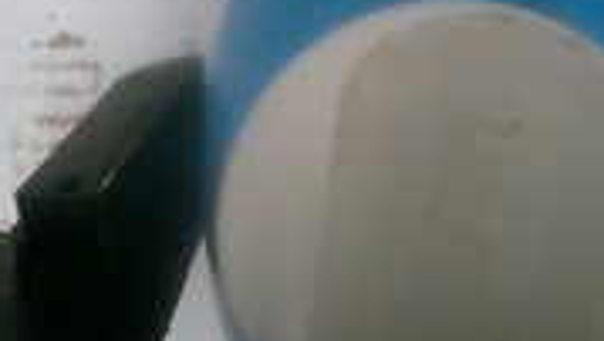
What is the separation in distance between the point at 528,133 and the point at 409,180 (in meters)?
0.011

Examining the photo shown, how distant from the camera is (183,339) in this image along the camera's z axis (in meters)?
0.337

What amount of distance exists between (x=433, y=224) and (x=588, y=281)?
0.047 ft

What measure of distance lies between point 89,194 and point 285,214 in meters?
0.019

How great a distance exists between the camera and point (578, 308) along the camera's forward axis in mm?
63

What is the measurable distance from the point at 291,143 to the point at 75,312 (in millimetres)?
28

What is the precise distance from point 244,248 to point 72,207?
0.67 inches

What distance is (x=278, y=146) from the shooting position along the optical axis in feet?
0.215

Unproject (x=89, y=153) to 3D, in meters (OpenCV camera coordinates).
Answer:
(-0.022, -0.002, 0.078)

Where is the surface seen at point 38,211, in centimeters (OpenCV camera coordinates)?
(-2.5, 0.4, 7.2)

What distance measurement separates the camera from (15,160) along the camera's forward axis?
0.332 m

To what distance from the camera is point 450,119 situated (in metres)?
0.061

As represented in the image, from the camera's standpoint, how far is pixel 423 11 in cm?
6.0

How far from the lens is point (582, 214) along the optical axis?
0.202ft

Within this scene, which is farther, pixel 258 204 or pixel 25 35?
pixel 25 35

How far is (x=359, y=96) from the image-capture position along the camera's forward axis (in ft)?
0.202

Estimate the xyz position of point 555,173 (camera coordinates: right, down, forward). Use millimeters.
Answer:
(21, 0, 61)

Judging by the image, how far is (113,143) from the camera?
7.9 cm

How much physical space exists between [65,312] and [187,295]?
0.867 feet

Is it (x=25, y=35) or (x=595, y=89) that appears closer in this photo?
(x=595, y=89)

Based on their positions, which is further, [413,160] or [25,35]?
[25,35]
